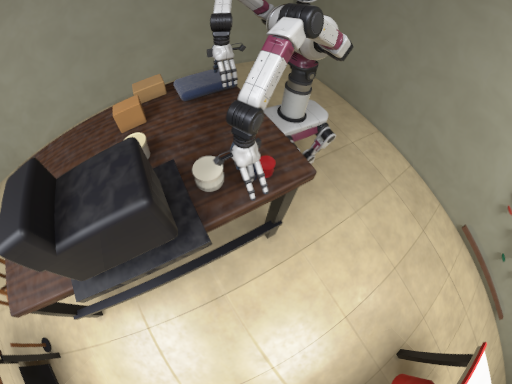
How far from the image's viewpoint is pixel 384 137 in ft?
6.863

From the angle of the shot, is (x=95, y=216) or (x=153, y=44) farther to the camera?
(x=153, y=44)

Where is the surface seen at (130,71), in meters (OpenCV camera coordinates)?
(-1.615, -1.551, 1.912)

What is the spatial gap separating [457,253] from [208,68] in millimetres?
4046

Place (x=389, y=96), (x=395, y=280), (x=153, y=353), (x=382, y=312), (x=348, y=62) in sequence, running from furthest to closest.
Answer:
(x=348, y=62), (x=389, y=96), (x=395, y=280), (x=382, y=312), (x=153, y=353)

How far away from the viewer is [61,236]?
0.898 ft

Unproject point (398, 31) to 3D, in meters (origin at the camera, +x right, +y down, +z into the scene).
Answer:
(1.474, -1.660, 1.227)

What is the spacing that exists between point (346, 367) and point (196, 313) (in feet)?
3.642

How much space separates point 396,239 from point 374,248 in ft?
0.920

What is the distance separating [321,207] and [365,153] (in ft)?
2.992

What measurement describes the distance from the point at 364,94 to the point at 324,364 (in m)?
2.796

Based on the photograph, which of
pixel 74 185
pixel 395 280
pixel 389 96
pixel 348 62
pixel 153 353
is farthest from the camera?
pixel 348 62

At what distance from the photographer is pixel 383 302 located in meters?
1.158

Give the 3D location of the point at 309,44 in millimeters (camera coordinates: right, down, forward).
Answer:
(220, -605, 652)

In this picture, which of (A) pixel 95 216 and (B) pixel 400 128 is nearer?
(A) pixel 95 216

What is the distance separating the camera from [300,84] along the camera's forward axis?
3.191 feet

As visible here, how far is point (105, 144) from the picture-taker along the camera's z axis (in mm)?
758

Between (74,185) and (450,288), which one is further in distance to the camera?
(450,288)

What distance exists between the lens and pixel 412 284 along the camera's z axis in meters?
1.220

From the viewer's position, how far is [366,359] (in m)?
0.934

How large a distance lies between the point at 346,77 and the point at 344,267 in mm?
2315

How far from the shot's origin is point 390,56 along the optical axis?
1.494 metres

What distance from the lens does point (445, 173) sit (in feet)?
4.927
